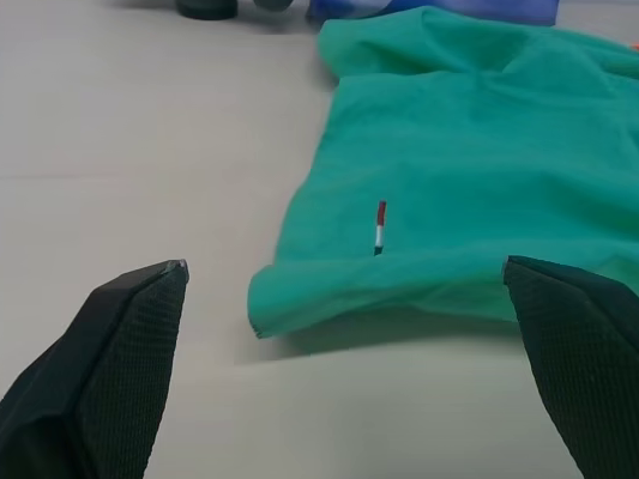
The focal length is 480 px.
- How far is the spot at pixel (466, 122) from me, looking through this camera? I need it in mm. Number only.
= 295
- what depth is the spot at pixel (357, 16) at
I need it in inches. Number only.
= 17.4
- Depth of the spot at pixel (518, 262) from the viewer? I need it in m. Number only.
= 0.097
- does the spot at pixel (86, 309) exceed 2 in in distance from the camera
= yes
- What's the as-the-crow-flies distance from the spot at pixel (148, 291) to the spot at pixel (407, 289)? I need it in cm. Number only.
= 9.8
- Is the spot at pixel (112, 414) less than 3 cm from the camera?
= no
